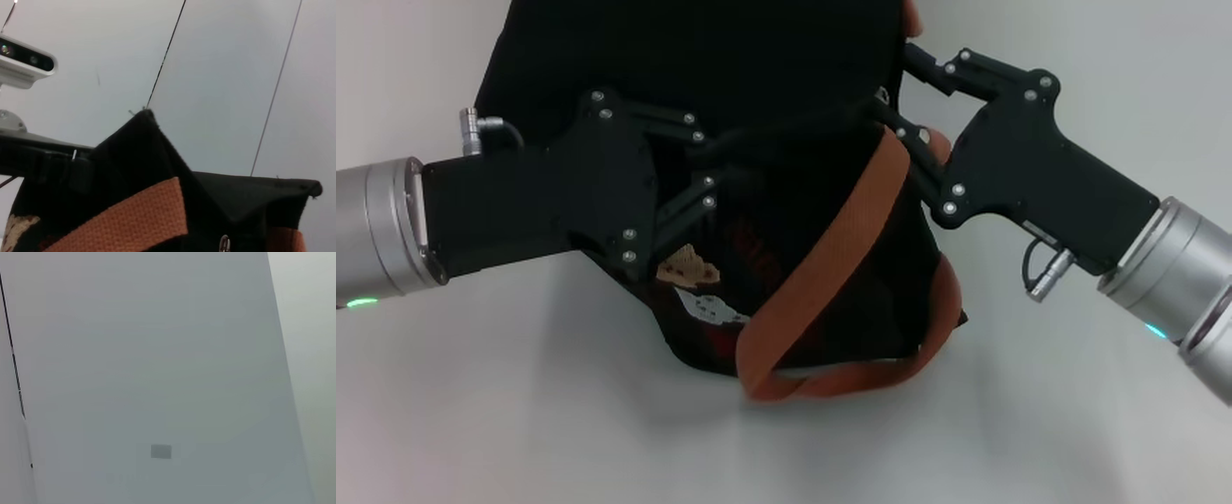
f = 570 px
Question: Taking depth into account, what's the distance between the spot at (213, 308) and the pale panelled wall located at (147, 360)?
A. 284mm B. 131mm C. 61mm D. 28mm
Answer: B

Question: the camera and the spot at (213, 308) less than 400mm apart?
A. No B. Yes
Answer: A

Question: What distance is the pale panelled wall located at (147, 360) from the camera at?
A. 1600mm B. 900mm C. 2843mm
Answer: B

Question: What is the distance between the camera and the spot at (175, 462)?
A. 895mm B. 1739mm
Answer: A

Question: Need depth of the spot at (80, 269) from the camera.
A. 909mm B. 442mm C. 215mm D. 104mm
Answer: A

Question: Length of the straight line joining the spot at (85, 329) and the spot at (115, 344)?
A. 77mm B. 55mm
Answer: B

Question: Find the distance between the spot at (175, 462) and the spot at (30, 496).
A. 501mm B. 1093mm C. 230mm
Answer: C

